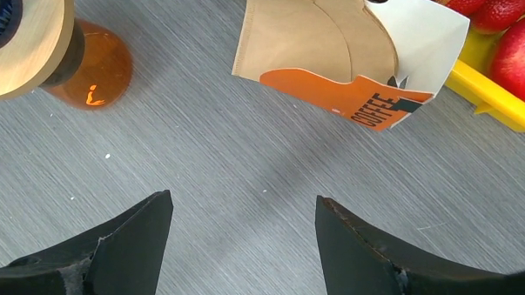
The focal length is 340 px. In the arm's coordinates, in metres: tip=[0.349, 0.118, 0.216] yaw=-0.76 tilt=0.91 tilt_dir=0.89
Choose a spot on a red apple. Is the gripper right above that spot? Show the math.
Red apple: pixel (508, 62)
Where the gripper would land: (263, 186)
Gap right in the picture ≈ 0.199 m
Gap up in the picture ≈ 0.102 m
Picture right, in the arm's axes = (cos(yaw), sin(yaw)) = (cos(-0.76), sin(-0.76)) = (0.725, -0.689)
Picture up, in the arm's axes = (-sin(yaw), cos(yaw)) = (0.689, 0.725)
Move = gap right × picture right + gap up × picture up = 0.199 × (0.725, -0.689) + 0.102 × (0.689, 0.725) = (0.215, -0.063) m
New position = tip + move = (0.349, 0.118) + (0.215, -0.063) = (0.564, 0.055) m
Distance to move = √(0.215² + (-0.063)²) = 0.224 m
Lined up (within 0.02 m)? 0.224 ≥ 0.02, so no
